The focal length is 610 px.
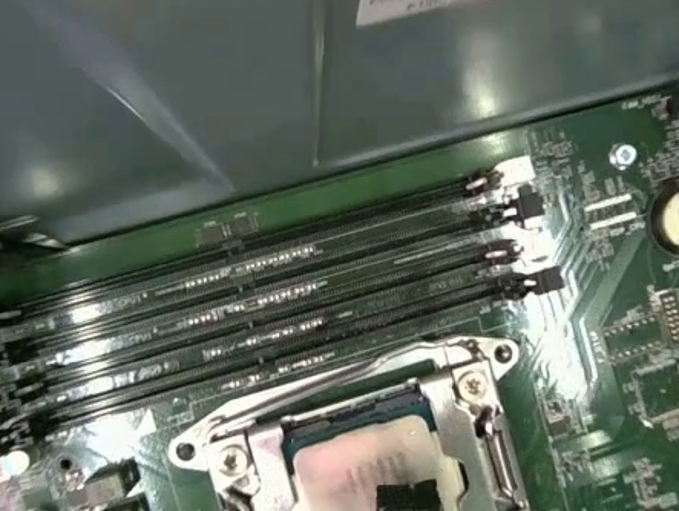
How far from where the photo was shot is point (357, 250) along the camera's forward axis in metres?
0.172

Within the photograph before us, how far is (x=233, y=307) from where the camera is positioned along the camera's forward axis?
0.170 meters

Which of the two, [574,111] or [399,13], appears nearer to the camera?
[399,13]

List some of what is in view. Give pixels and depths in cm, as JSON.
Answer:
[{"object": "cpu cover", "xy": [475, 384], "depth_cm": 16.9}]

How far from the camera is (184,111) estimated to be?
90mm

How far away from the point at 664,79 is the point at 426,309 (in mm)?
96

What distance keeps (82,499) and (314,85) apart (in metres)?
0.137

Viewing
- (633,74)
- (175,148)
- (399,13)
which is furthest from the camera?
(633,74)

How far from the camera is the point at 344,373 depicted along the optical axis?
17.0 centimetres

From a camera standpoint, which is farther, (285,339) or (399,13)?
(285,339)

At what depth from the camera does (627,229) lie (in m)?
0.179

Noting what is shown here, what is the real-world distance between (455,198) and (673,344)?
8.2cm

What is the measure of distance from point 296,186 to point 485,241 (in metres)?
0.056

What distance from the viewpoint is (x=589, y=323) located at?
0.177 meters

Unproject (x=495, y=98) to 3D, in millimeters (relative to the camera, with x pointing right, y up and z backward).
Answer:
(35, 35, -136)

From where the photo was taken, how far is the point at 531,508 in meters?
0.174

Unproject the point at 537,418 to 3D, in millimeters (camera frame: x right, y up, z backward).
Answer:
(59, -48, -176)

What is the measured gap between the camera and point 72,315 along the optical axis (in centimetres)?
16.7
